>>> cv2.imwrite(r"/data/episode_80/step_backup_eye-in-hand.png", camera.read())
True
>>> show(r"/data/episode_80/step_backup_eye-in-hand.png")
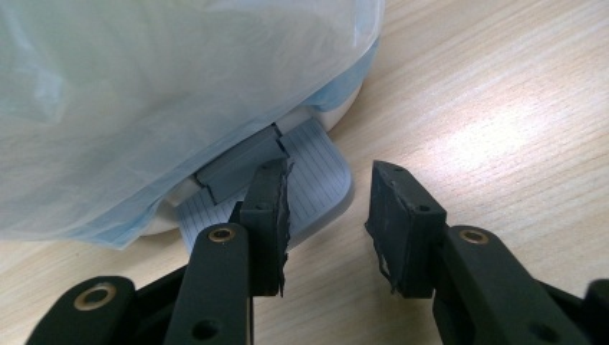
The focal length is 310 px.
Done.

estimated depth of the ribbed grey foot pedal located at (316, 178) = 12 centimetres
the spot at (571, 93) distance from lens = 11 centimetres
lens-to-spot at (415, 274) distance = 7 centimetres
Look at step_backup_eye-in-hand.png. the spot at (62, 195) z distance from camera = 9 centimetres
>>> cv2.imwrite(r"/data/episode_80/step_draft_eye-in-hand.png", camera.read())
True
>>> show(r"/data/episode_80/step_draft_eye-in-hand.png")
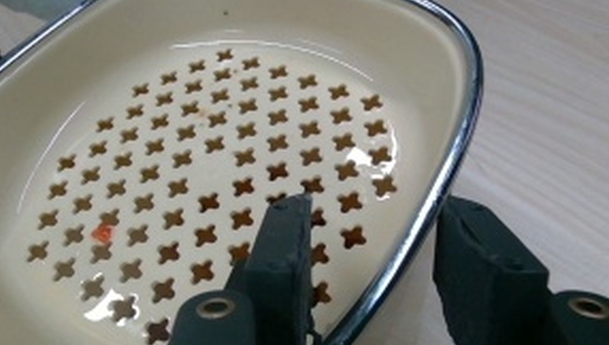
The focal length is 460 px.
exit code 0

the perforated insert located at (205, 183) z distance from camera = 15 centimetres
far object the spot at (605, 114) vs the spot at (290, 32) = The spot at (605, 114)
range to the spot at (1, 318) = 12 centimetres
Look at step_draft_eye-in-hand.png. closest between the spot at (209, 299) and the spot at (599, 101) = The spot at (209, 299)
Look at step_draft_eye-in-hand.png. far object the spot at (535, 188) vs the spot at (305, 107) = The spot at (535, 188)
